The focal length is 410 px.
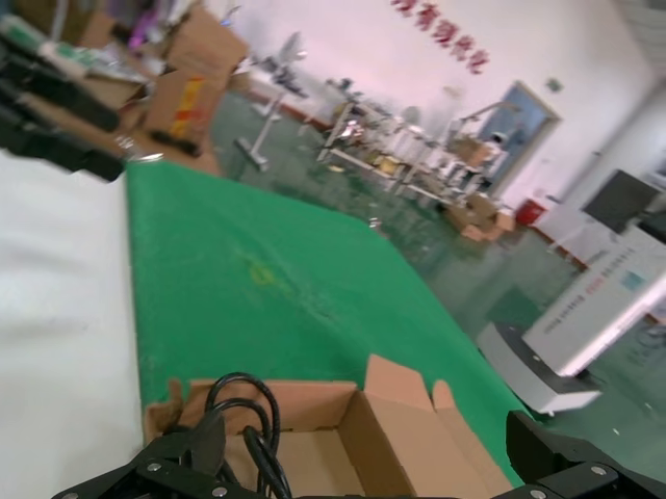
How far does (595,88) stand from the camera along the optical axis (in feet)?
18.694

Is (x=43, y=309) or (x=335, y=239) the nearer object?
(x=43, y=309)

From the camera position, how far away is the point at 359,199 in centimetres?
402.7

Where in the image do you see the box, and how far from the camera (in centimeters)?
(416, 448), 41.7 centimeters

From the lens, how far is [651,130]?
227.70 inches

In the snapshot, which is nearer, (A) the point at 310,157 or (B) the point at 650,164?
(A) the point at 310,157

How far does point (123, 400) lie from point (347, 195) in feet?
11.985

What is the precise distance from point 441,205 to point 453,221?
0.355 meters

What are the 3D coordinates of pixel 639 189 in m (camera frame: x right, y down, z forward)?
(4.174, -0.854, 5.530)

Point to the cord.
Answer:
(273, 420)

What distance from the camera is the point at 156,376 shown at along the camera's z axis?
0.364m

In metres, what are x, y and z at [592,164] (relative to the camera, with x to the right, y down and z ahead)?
(4.015, -1.361, 6.298)

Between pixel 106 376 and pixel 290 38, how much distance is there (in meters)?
4.188

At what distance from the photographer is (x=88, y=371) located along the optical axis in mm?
342

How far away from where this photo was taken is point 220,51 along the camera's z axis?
59.07 inches

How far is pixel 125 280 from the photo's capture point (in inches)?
17.69

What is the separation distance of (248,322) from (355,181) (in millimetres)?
4044

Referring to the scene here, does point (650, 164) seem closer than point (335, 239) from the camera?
No

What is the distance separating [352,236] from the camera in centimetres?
87.5
